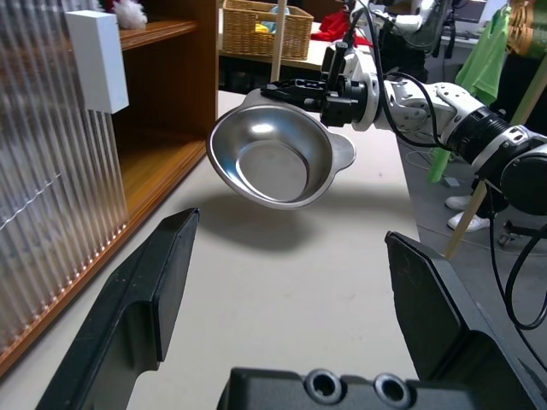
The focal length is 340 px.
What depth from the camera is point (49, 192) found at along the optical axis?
20.2cm

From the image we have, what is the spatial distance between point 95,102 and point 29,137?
47mm

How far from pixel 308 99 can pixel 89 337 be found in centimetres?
36.0

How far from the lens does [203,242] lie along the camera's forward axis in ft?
1.08

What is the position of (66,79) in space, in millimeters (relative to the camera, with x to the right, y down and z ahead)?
(-121, -75, 194)

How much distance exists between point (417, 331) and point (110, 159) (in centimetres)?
24.1

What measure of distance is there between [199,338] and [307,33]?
3.866 feet

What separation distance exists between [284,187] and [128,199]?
156 millimetres

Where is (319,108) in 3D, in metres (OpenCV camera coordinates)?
(0.052, -0.113, 0.386)

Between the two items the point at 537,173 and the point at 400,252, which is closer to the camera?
the point at 400,252

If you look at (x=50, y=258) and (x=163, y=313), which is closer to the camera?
(x=163, y=313)

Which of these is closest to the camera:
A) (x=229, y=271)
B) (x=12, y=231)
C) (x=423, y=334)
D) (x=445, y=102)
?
(x=423, y=334)

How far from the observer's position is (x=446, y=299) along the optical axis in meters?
0.07

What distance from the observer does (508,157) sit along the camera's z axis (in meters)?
0.34

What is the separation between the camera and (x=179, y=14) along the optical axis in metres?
0.37

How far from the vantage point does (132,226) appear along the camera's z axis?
0.30 m

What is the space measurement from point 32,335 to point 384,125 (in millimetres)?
382

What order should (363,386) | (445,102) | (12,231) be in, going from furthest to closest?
(445,102)
(12,231)
(363,386)

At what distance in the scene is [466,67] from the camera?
1004mm

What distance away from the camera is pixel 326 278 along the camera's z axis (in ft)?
1.01

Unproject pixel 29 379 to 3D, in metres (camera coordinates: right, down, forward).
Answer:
(-0.153, 0.109, 0.208)

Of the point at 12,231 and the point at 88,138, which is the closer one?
the point at 12,231

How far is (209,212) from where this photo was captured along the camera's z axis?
0.37 metres
